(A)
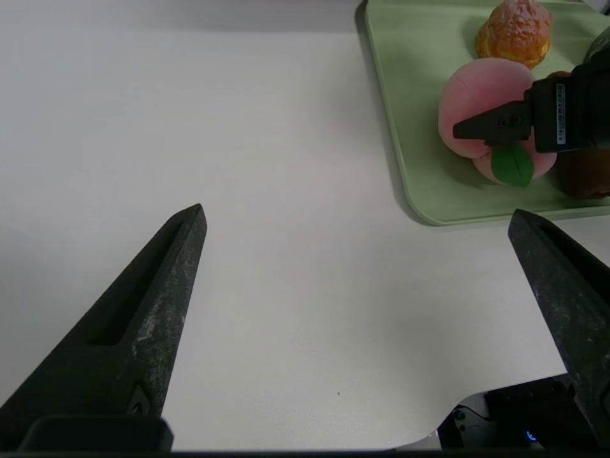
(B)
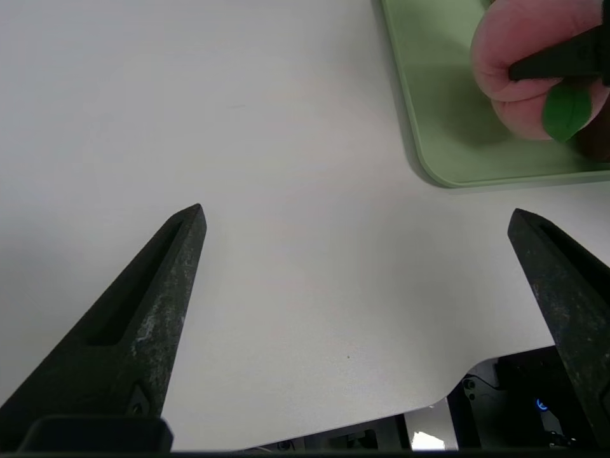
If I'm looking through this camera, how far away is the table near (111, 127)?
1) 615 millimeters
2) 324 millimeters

2) 324 millimeters

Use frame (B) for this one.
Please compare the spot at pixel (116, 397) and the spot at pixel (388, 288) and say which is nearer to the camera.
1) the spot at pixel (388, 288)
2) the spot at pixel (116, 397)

2) the spot at pixel (116, 397)

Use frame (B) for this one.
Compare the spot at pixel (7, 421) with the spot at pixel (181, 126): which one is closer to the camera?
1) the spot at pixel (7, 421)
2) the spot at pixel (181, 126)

1) the spot at pixel (7, 421)

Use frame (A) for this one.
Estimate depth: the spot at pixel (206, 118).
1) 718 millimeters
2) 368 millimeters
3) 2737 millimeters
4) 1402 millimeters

2) 368 millimeters

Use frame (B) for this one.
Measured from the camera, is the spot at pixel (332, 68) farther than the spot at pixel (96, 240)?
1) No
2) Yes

2) Yes

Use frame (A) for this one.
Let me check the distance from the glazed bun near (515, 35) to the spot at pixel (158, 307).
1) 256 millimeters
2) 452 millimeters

2) 452 millimeters

